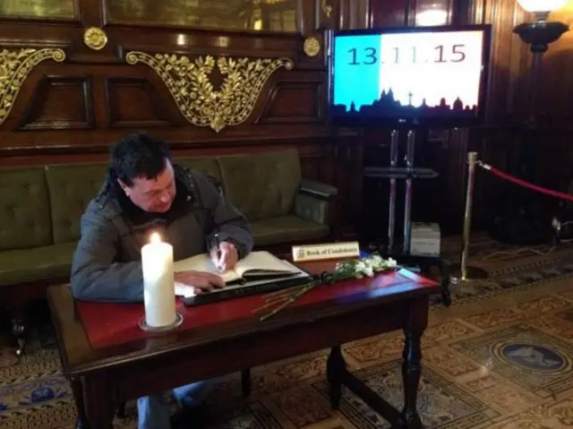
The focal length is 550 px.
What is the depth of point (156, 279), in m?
1.36
